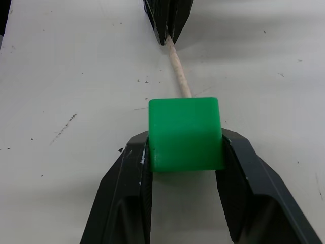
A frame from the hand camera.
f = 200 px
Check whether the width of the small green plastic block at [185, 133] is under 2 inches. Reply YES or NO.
YES
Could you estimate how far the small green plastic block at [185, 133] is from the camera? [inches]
3.1 inches
